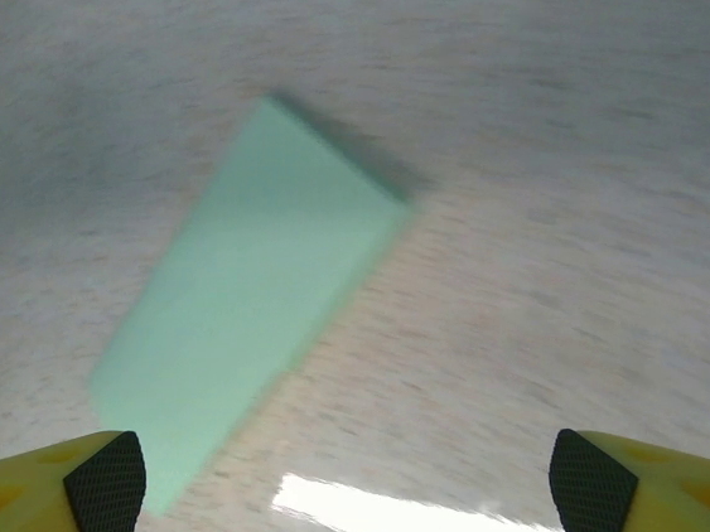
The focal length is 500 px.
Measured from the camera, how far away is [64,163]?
30.3 cm

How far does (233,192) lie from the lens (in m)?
0.248

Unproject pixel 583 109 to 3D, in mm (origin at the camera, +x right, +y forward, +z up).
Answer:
(87, 191, 60)

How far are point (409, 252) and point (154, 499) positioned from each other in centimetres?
19.3

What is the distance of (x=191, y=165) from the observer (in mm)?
264

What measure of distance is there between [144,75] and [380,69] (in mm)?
144

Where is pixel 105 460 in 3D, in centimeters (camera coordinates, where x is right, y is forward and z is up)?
(-4.1, 7.9, -3.2)

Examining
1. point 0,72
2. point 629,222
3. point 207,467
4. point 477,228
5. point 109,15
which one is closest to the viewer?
point 629,222

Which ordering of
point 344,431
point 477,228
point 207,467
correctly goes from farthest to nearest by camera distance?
point 207,467 → point 344,431 → point 477,228

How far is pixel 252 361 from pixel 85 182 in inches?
6.33

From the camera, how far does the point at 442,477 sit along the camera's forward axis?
8.19 inches

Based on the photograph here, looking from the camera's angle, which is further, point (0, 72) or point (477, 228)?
point (0, 72)

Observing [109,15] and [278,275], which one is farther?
[109,15]

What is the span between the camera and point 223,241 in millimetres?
247

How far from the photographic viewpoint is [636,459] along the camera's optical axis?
7.7 cm

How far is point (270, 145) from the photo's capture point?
0.799ft

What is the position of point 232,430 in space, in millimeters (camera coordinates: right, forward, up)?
(-62, 246, -83)

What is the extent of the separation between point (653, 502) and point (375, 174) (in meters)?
0.176

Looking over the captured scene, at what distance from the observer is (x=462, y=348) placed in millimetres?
206

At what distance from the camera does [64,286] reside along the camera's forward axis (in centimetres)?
30.0

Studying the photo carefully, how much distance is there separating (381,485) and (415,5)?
213 mm

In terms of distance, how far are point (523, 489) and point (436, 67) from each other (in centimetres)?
17.8

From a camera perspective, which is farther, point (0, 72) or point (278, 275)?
point (0, 72)
